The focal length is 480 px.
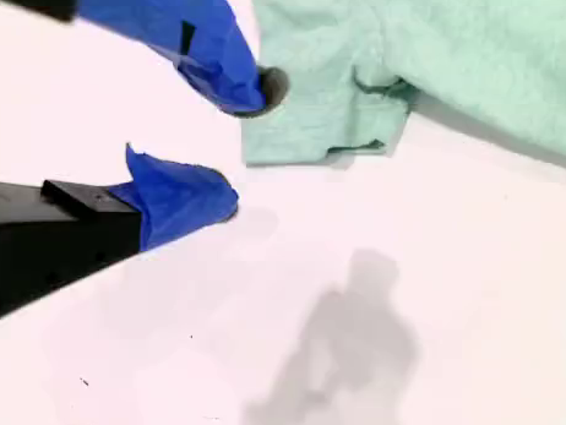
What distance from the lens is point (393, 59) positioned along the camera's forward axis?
0.14m

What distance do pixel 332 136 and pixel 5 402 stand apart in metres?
0.19

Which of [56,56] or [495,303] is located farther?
[56,56]

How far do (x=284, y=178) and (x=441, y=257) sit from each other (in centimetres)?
5.5

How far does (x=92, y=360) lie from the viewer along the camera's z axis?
19.4cm

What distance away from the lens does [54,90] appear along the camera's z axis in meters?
0.21

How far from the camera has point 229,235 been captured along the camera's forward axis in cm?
16.9

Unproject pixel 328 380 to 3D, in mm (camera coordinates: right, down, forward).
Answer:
(14, 53, 151)

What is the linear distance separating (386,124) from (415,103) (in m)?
0.01

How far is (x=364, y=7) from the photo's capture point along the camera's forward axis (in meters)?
0.14

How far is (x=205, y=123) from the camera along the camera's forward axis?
173 millimetres

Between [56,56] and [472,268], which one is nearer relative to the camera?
[472,268]

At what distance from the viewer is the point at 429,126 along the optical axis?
0.14 meters

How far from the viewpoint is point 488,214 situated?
0.13 metres

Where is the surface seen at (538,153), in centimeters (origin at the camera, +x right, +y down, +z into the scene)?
(6.6, -1.5, 13.0)

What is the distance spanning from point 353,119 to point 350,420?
9.1cm

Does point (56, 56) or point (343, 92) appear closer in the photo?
point (343, 92)

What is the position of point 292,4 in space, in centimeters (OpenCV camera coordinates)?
(0.3, -6.3, 14.8)

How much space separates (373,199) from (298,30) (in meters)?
0.06

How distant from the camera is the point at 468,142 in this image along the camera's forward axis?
13.4 centimetres

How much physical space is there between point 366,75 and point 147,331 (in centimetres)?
12.2
